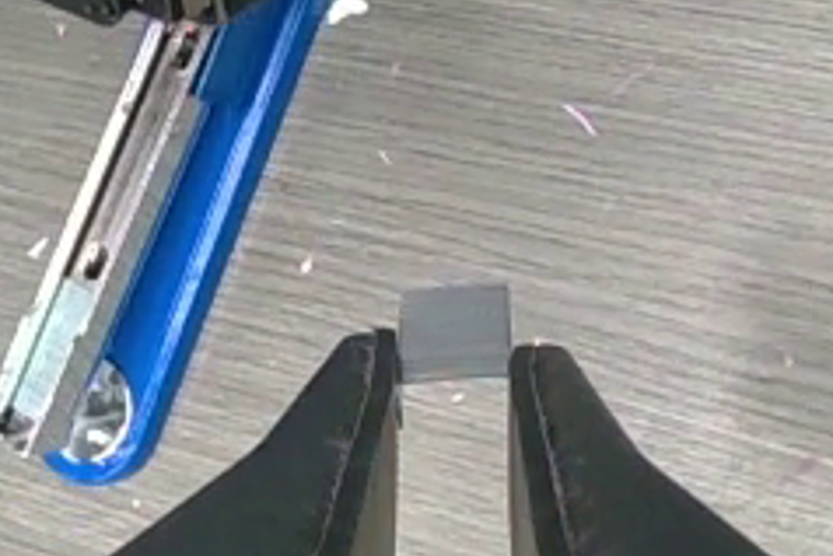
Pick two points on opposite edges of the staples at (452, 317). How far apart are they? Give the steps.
True span ≈ 1.1 cm
Endpoints: (450, 284), (458, 378)
Span in the image = √((458 − 450)² + (378 − 284)²) = 94 px
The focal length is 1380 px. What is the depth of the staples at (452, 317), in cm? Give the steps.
Distance from the camera = focal length × true span / span in the image = 1380 × 1.1 / 94 = 16.1 cm
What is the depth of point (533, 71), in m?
0.316
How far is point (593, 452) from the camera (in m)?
0.107
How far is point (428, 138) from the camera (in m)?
0.325
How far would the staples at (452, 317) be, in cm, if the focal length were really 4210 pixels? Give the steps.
Distance from the camera = focal length × true span / span in the image = 4210 × 1.1 / 94 = 49.3 cm
